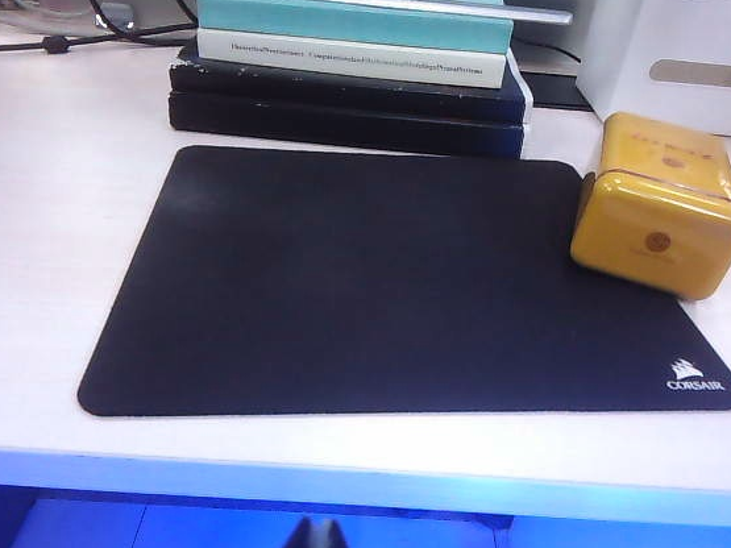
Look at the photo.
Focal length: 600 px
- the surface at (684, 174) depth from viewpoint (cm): 35
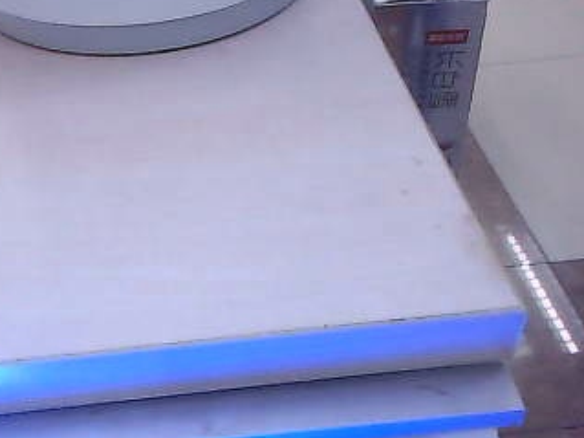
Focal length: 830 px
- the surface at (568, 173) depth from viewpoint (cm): 155
